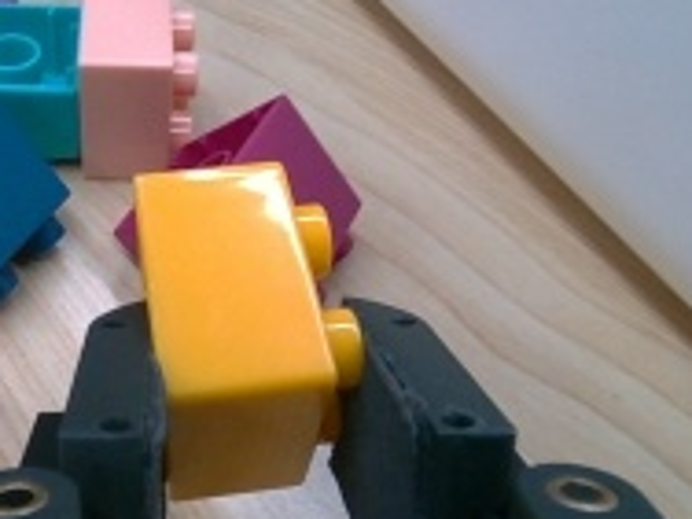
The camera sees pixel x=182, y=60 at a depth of 16.3 centimeters.
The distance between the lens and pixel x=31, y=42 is 17.0 centimeters.
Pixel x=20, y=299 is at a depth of 15.0 centimeters.
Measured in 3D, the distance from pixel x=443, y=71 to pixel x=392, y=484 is 16.6 centimeters.
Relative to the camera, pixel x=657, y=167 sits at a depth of 16.9 centimeters.
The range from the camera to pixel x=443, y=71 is 22.8 centimeters.
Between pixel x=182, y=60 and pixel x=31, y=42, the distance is 3.7 centimeters.
